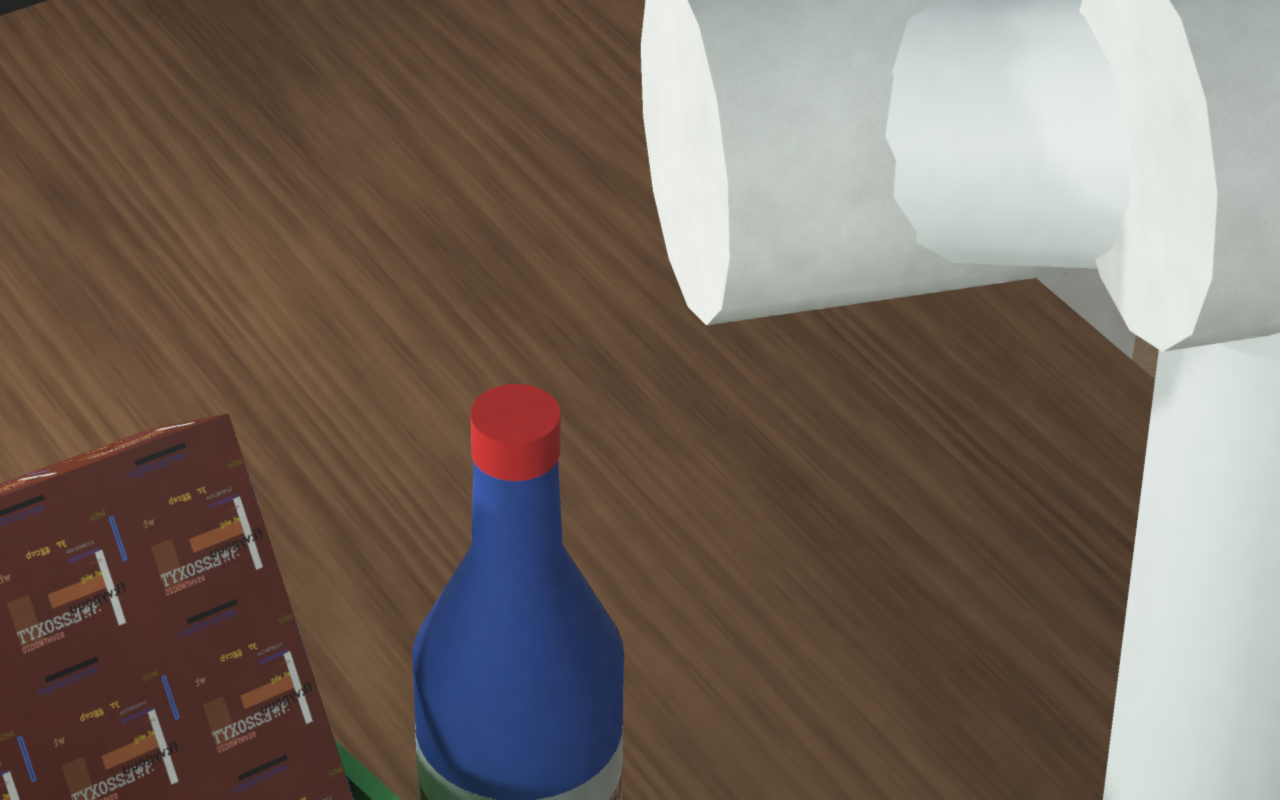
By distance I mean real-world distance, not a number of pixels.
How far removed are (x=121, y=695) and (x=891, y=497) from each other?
52.3cm

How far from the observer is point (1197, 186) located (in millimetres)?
825

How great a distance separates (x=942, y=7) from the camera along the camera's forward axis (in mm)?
927

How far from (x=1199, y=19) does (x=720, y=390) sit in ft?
2.320

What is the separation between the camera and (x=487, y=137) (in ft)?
5.460

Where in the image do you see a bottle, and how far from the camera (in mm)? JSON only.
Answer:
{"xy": [518, 634], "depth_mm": 1079}

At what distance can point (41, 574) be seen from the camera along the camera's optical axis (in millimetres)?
1010

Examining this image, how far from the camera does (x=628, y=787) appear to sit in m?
1.319

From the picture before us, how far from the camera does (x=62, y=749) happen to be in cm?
100.8

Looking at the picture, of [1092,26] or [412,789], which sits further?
[412,789]

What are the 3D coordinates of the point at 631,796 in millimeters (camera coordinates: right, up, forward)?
(-4, -167, 1315)

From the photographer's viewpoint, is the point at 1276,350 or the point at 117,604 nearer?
the point at 1276,350

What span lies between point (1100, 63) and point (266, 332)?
0.735 m

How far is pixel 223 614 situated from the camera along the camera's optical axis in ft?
3.445

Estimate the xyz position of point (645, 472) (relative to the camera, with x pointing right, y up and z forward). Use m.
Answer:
(0.003, -0.034, 1.467)

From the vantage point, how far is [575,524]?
4.724 ft

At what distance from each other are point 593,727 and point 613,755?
29 millimetres

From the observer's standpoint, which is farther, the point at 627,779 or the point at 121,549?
the point at 627,779
